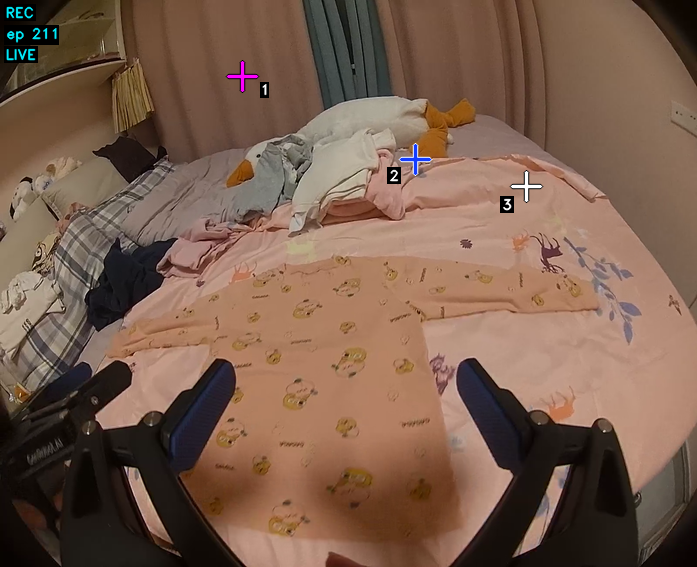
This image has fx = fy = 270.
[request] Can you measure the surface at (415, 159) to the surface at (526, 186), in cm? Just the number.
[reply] 33.7
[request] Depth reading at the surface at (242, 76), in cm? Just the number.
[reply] 99.4
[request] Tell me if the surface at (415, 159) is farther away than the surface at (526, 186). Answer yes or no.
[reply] Yes.
